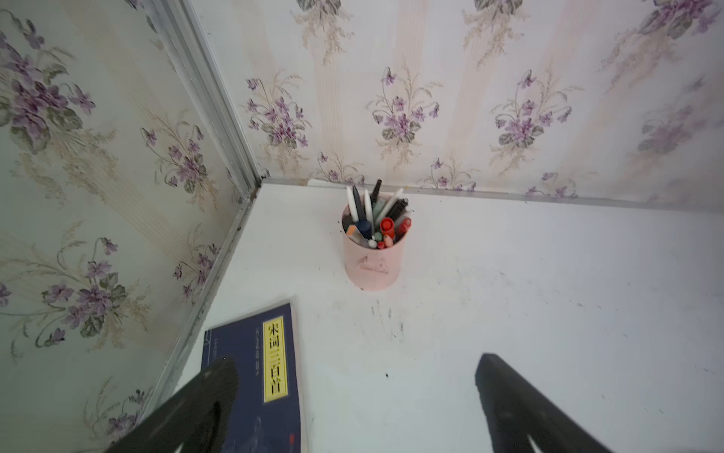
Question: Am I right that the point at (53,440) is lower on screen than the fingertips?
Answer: Yes.

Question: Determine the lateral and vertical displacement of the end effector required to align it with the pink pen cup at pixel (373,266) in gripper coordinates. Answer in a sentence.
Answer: The alignment correction needed for the pink pen cup at pixel (373,266) in the tool frame is 2.0 cm right and 10.9 cm down.

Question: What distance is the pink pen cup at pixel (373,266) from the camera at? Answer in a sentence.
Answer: The pink pen cup at pixel (373,266) lies at roughly 33.2 cm from the camera.

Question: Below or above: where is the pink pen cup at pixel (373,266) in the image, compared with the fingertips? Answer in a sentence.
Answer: In the image, the pink pen cup at pixel (373,266) is above the fingertips.

